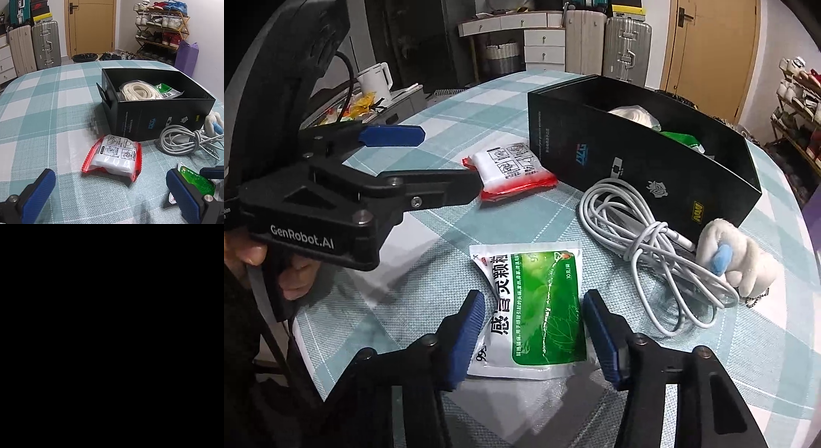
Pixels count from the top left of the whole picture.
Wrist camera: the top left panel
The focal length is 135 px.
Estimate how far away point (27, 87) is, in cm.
33.6
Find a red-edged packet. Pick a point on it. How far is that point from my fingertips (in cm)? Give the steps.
Where the fingertips would meet: pixel (111, 165), depth ≈ 13.1 cm
Red-edged packet: pixel (113, 158), depth ≈ 15.2 cm
Ahead = object depth − fingertip depth = 15.2 − 13.1 = 2.1 cm
Right of the fingertips ≈ 0.3 cm
Down from the fingertips ≈ -0.3 cm
Total distance = √(ahead² + right² + down²) = √(2.1² + 0.3² + (-0.3)²) = 2.1 cm
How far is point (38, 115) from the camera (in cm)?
24.3
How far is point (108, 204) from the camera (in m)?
0.134
